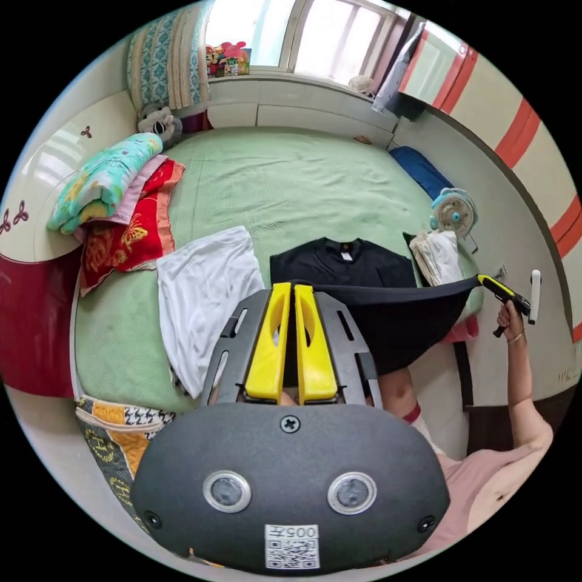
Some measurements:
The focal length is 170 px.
In the actual world, the spot at <273, 203> is how far from the spot at <439, 233> (inches)? Roughly is fine. Number only. Answer: 30
Of the spot at <199, 293> and the spot at <439, 233>, which is a longer way from the camera? Answer: spot at <439, 233>
How far away does the spot at <273, 203> sit from the point where this was shot (inches)? Roughly is fine. Number only. Answer: 24
does the camera sit more than 30 inches from the spot at <148, 225>
(yes/no) Answer: No
Need depth of the spot at <432, 237> from the camera. Report lengths in inches. Roughly is fine. Number only. Answer: 22
Estimate the camera's range to the spot at <357, 165>. Report lengths in inches. Roughly is fine. Number only. Answer: 35
the depth at the spot at <251, 168> (inches)? Roughly is fine. Number only. Answer: 27
what is distance between the spot at <148, 225> and the spot at <199, 293>
Report lengths in inches. Roughly is fine. Number only. Answer: 14
